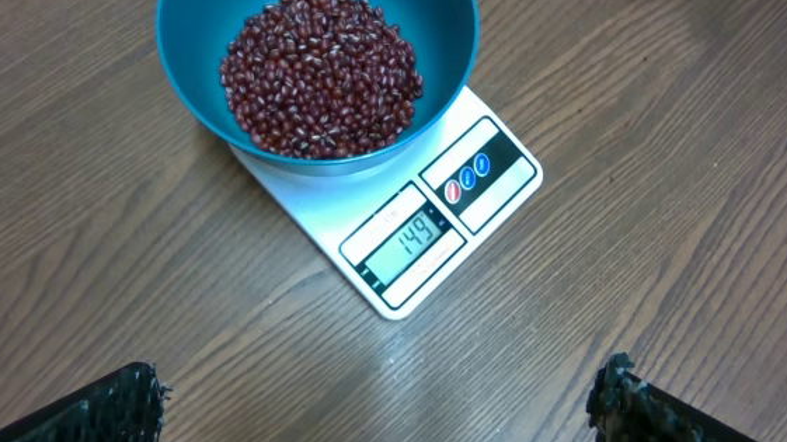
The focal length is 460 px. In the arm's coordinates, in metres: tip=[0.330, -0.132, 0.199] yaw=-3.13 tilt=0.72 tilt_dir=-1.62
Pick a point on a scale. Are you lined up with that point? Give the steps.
Scale: pixel (417, 235)
Going straight down, the gripper lands at: (363, 365)
Offset right in the picture ≈ 0.033 m
Offset up in the picture ≈ 0.082 m
Picture right, in the arm's axes = (cos(yaw), sin(yaw)) = (cos(-3.13), sin(-3.13)) = (-1.000, -0.012)
Picture up, in the arm's axes = (-sin(yaw), cos(yaw)) = (0.012, -1.000)
Move = offset right · picture right + offset up · picture up = 0.033 · (-1.000, -0.012) + 0.082 · (0.012, -1.000) = (-0.032, -0.082) m
Goal = tip + move = (0.330, -0.132) + (-0.032, -0.082) = (0.298, -0.214) m
Length of the move = √((-0.032)² + (-0.082)²) = 0.088 m
Lined up (within 0.02 m)? 0.088 ≥ 0.02, so no
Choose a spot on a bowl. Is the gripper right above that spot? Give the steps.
Bowl: pixel (201, 59)
Going straight down, the gripper lands at: (363, 365)
Offset right in the picture ≈ -0.099 m
Offset up in the picture ≈ 0.171 m
Picture right, in the arm's axes = (cos(yaw), sin(yaw)) = (cos(-3.13), sin(-3.13)) = (-1.000, -0.012)
Picture up, in the arm's axes = (-sin(yaw), cos(yaw)) = (0.012, -1.000)
Move = offset right · picture right + offset up · picture up = -0.099 · (-1.000, -0.012) + 0.171 · (0.012, -1.000) = (0.101, -0.170) m
Goal = tip + move = (0.330, -0.132) + (0.101, -0.170) = (0.431, -0.302) m
Length of the move = √(0.101² + (-0.170)²) = 0.198 m
Lined up (within 0.02 m)? 0.198 ≥ 0.02, so no
